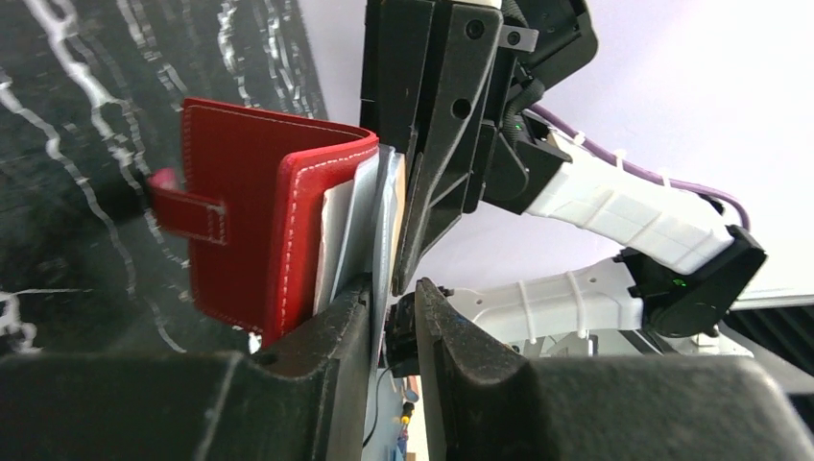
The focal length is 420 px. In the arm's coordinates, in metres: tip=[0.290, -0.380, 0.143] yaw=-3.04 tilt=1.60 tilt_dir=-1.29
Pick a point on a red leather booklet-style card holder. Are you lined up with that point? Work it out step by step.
Red leather booklet-style card holder: pixel (250, 221)
Going straight down, the gripper lands at: (65, 319)
Offset right in the image ~ -0.013 m, ignoring height (the point only appears right of the landing spot because of the viewpoint)
Offset up in the image ~ 0.030 m
Image right, in the arm's axes = (cos(yaw), sin(yaw)) = (cos(-3.04), sin(-3.04)) = (-0.995, -0.101)
Image up, in the arm's axes = (-sin(yaw), cos(yaw)) = (0.101, -0.995)
Move = offset right * image right + offset up * image up = -0.013 * (-0.995, -0.101) + 0.030 * (0.101, -0.995) = (0.016, -0.029) m
Goal = tip + move = (0.290, -0.380) + (0.016, -0.029) = (0.306, -0.409) m
Distance to move = sqrt(0.016**2 + (-0.029)**2) = 0.033 m
Lined up (within 0.02 m)? 0.033 >= 0.02, so no
